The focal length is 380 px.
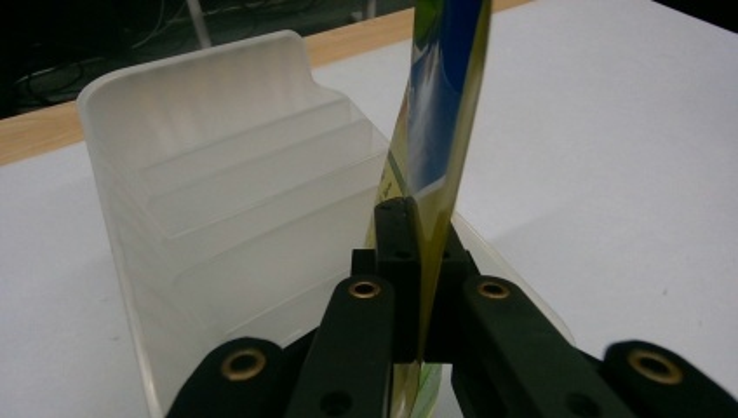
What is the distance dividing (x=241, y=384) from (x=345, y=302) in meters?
0.022

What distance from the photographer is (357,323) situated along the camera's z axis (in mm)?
64

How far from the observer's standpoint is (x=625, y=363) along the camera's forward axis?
0.187 feet

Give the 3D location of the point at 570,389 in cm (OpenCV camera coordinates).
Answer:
(2.7, 2.4, 5.1)

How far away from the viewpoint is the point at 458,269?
8.1 cm

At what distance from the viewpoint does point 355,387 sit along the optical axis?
0.167 feet

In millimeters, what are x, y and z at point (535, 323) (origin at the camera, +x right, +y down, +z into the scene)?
(28, 19, 64)

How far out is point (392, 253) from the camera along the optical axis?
0.084 meters

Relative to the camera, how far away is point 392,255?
8.3 centimetres

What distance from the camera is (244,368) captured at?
0.057 meters

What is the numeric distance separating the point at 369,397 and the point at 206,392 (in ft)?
0.074

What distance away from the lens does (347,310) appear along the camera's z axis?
0.067 meters

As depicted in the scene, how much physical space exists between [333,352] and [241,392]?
0.54 inches

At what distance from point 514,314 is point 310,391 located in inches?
1.49
